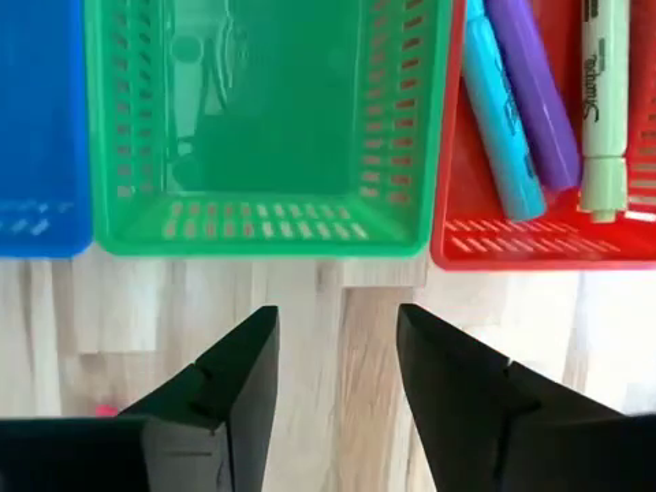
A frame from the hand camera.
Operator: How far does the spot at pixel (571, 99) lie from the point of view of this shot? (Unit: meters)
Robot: 0.215 m.
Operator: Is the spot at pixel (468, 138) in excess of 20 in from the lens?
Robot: Nope.
